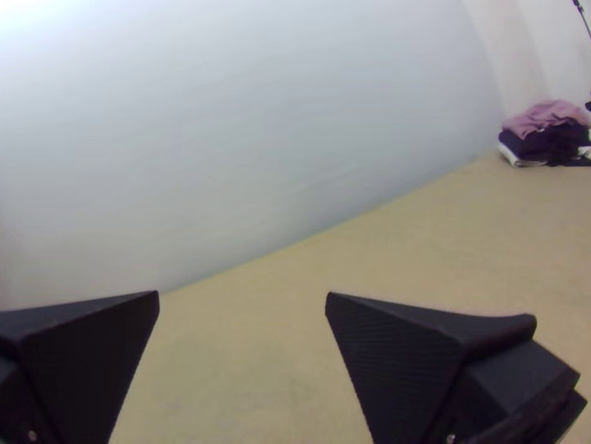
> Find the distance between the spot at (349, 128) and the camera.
63.3 centimetres.
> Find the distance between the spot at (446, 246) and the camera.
37.1 centimetres.
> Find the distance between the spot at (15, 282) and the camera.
40.9 centimetres.
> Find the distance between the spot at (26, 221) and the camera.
40.5 centimetres.
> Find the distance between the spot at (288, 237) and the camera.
61.9 centimetres.
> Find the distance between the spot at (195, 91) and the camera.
49.5 centimetres.
